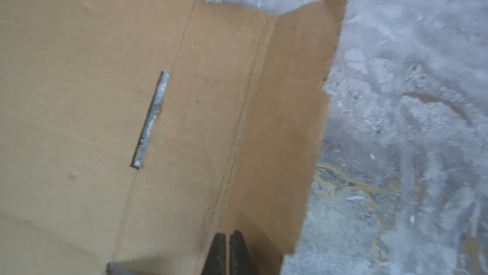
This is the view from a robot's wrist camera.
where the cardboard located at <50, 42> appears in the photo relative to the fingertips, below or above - Above
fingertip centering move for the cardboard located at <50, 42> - Left: 116 millimetres, up: 60 millimetres
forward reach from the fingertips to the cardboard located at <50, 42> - 96 millimetres
